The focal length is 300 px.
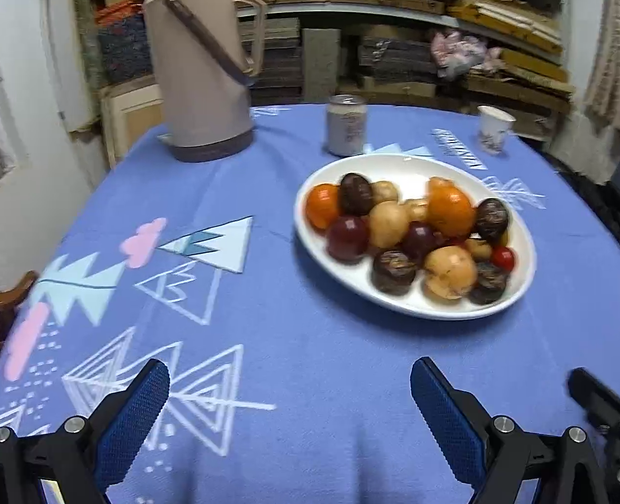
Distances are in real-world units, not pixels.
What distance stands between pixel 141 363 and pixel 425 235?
0.267 meters

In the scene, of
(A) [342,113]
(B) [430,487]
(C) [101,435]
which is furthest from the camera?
(A) [342,113]

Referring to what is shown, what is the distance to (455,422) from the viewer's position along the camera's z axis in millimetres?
72

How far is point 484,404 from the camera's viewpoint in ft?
0.590

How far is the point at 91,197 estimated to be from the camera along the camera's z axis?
0.394 m

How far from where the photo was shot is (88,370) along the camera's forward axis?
0.196 meters

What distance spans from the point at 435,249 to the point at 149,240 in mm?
309

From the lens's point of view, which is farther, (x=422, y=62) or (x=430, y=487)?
(x=422, y=62)

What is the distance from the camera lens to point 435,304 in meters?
0.240

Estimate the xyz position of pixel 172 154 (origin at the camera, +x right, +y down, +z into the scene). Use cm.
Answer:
(-25.0, -18.5, 49.8)

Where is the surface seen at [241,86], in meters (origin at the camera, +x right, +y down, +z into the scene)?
(-0.106, -0.271, 0.429)

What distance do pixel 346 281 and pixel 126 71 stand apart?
1676 mm

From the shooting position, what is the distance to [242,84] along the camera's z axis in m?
0.424

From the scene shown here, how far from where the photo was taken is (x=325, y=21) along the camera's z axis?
1106mm

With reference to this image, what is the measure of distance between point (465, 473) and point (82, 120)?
1.735 m

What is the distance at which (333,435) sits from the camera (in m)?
0.172

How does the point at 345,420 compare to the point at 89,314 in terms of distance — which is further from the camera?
the point at 89,314

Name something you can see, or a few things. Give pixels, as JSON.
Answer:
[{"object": "chair", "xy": [13, 293]}]
